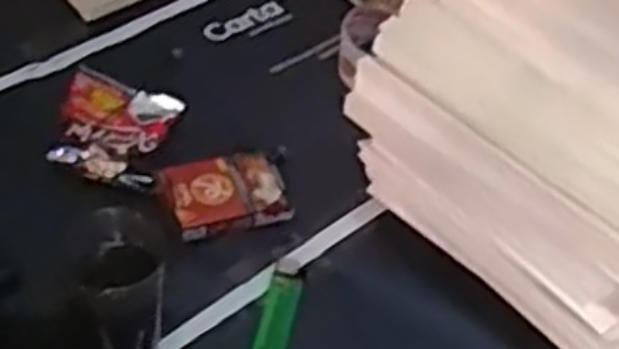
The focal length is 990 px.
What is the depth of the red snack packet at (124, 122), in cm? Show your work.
Edges: (71, 78), (185, 113)
True size ≈ 9.1 cm
Apparent size = √((185 − 71)² + (113 − 78)²) = 119 px
Depth = focal length × true size / apparent size = 990 × 9.1 / 119 = 75.7 cm
